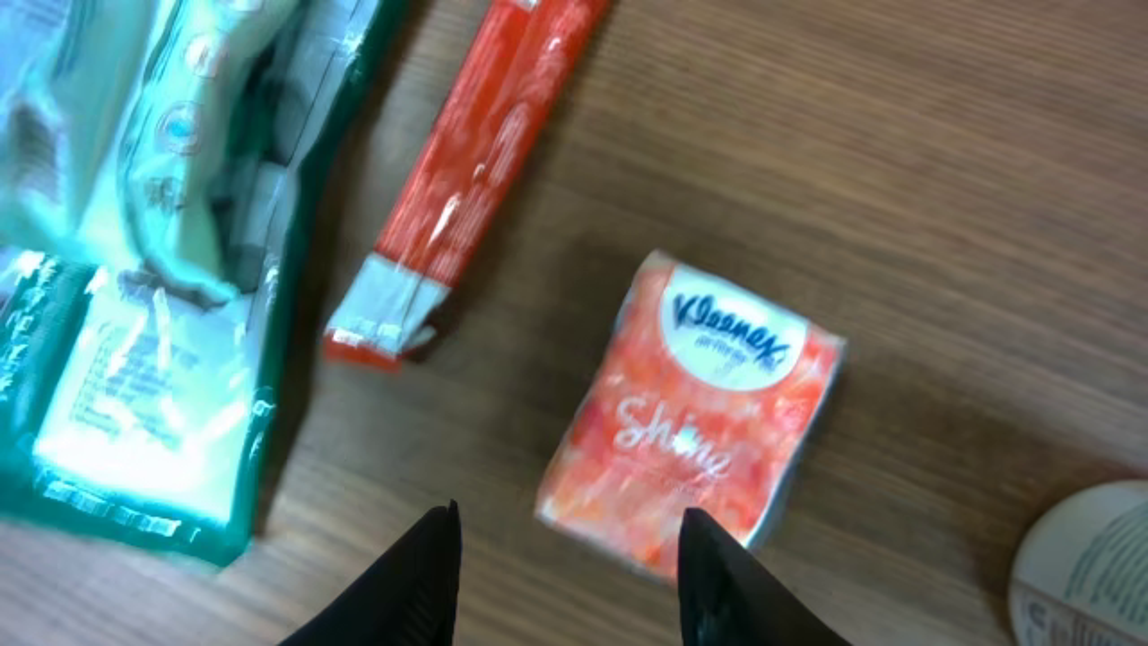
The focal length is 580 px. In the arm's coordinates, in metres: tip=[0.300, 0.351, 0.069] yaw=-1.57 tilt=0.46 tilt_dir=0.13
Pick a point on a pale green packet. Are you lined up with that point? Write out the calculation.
Pale green packet: at (140, 374)
Where the gripper would land: (578, 474)
Error right in the picture ≈ -0.131 m
Error up in the picture ≈ 0.020 m
Picture right, in the arm's axes = (cos(yaw), sin(yaw)) = (cos(-1.57), sin(-1.57)) = (0.001, -1.000)
Picture up, in the arm's axes = (-sin(yaw), cos(yaw)) = (1.000, 0.001)
Move = error right · picture right + error up · picture up = -0.131 · (0.001, -1.000) + 0.020 · (1.000, 0.001) = (0.020, 0.131) m
Goal = tip + move = (0.300, 0.351) + (0.020, 0.131) = (0.320, 0.482) m
Length of the move = √(0.020² + 0.131²) = 0.133 m
Lined up (within 0.02 m)? 0.133 ≥ 0.02, so no
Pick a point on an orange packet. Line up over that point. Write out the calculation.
Orange packet: at (531, 36)
Where the gripper would land: (578, 474)
Error right in the picture ≈ -0.015 m
Error up in the picture ≈ 0.118 m
Picture right, in the arm's axes = (cos(yaw), sin(yaw)) = (cos(-1.57), sin(-1.57)) = (0.001, -1.000)
Picture up, in the arm's axes = (-sin(yaw), cos(yaw)) = (1.000, 0.001)
Move = error right · picture right + error up · picture up = -0.015 · (0.001, -1.000) + 0.118 · (1.000, 0.001) = (0.118, 0.015) m
Goal = tip + move = (0.300, 0.351) + (0.118, 0.015) = (0.418, 0.366) m
Length of the move = √(0.118² + 0.015²) = 0.119 m
Already lined up (within 0.02 m)? 0.119 ≥ 0.02, so no
